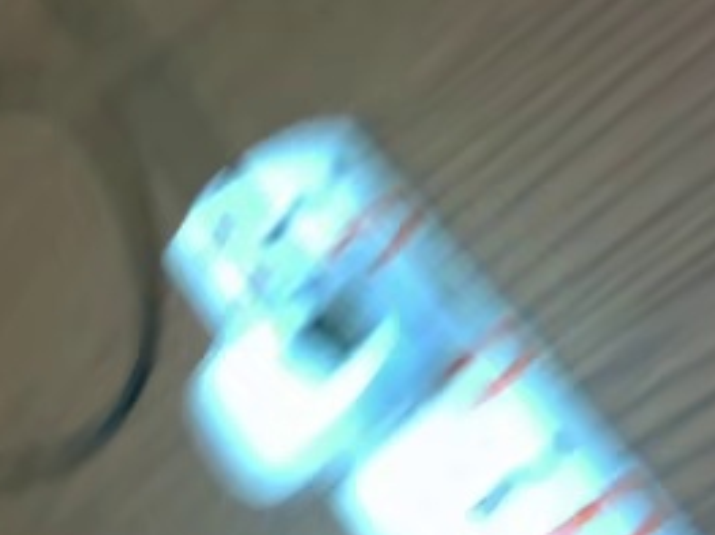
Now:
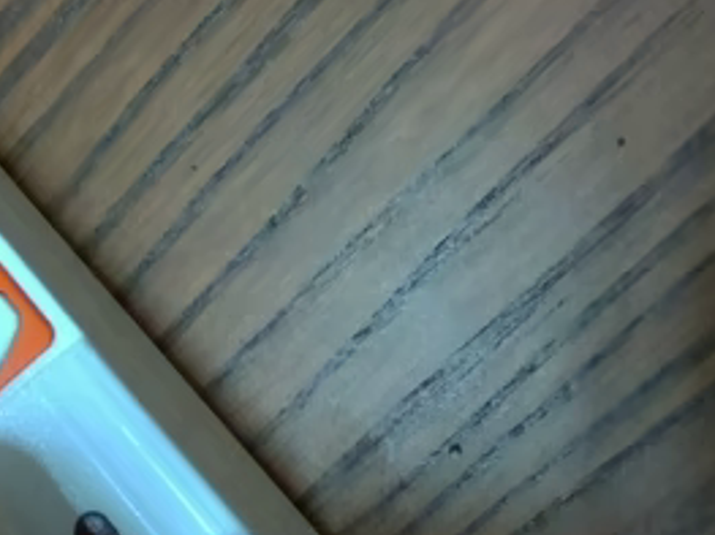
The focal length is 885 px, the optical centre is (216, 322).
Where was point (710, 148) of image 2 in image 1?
[661, 215]
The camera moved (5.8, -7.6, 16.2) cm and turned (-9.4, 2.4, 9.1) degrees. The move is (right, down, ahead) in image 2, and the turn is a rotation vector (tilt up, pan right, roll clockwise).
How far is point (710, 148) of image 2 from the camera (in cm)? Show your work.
Same point in image 1: (661, 215)
Lens distortion: small
With the camera's turn undone = (661, 215) rotated by (9.4, -2.4, -9.1) degrees = (598, -1)
Shift in y = -1 - 148 = -149 px
Pixels from centre = -1 - 322 = -323 px
Depth = (focal length * move down - pixels from centre * move ahead) / shift = (885 * (-7.6) - (-323) * 16.2) / (-149) = (-6726 - (-5232.6)) / (-149) = -1493.4 / (-149) = 10.0 cm
